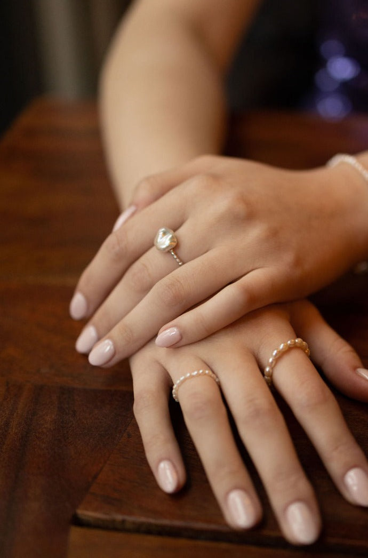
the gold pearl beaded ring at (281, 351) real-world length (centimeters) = 2.0
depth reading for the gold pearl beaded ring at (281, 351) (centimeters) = 31.0
